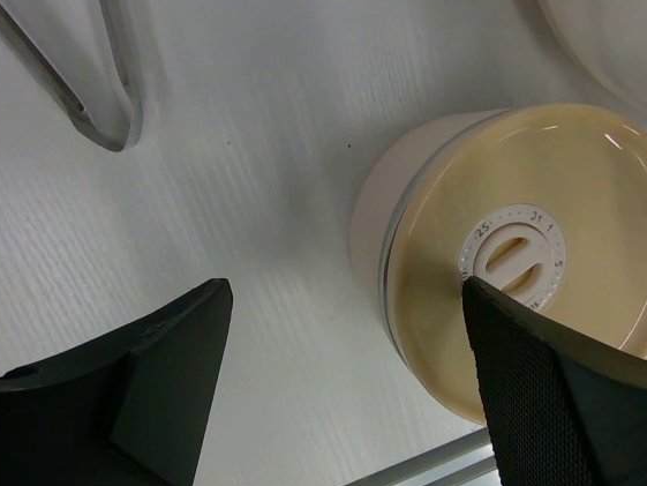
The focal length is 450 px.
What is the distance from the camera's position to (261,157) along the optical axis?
19.7cm

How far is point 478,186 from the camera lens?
0.472ft

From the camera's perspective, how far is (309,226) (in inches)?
8.22

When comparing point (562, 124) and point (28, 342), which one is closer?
point (562, 124)

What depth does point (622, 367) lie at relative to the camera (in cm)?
7.5

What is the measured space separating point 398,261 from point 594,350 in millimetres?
67

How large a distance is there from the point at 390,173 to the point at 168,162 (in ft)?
0.306

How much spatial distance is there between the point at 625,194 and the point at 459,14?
105mm

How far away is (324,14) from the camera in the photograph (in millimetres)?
186

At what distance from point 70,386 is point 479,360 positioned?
0.340 ft

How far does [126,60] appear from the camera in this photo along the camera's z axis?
0.589 ft

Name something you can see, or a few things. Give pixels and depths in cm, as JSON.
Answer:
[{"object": "white dial", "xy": [509, 259], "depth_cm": 15.3}]

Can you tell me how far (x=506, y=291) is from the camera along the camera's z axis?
159mm

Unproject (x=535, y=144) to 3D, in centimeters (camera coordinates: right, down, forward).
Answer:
(6.9, -3.2, 14.3)

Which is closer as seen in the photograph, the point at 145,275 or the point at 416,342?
the point at 416,342

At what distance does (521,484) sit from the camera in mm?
98

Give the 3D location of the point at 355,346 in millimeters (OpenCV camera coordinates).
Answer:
(16, 52, 228)

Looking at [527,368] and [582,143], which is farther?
[582,143]
